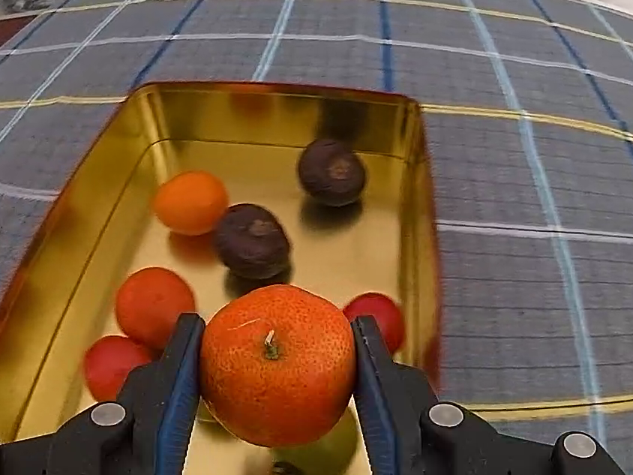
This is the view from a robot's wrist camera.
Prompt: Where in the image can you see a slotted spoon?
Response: I can't see the slotted spoon here.

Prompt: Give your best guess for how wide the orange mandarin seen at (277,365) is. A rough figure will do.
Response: 34 mm.

